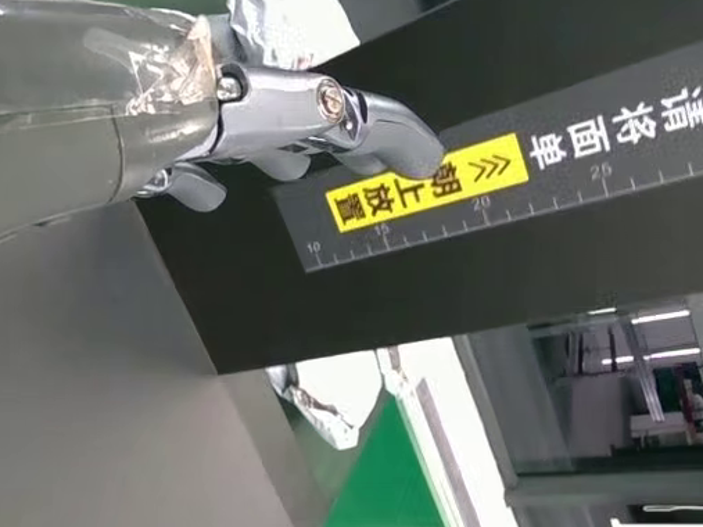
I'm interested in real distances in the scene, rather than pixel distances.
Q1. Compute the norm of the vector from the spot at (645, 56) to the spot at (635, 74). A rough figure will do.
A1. 7 mm

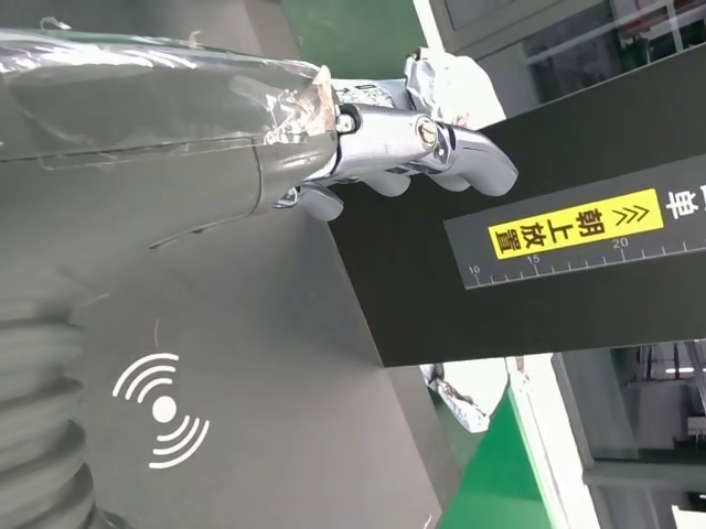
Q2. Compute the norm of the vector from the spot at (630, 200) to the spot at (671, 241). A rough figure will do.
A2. 30 mm

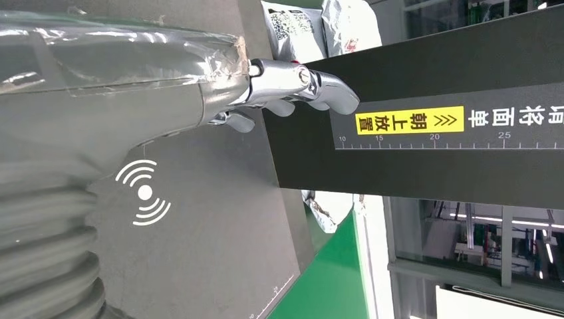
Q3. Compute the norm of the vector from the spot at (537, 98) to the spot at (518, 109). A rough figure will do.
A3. 13 mm

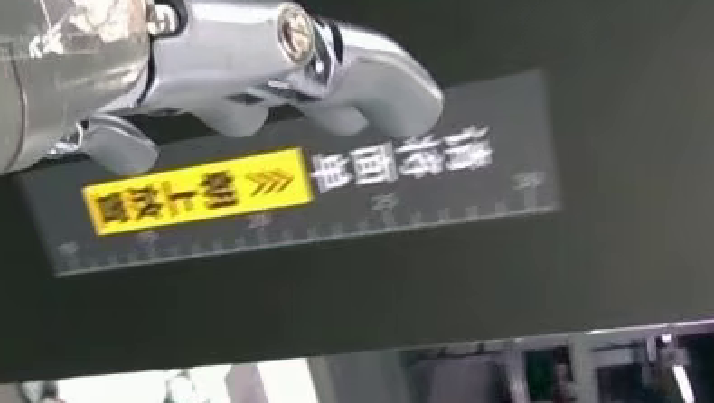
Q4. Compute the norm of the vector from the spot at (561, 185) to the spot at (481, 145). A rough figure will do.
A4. 29 mm

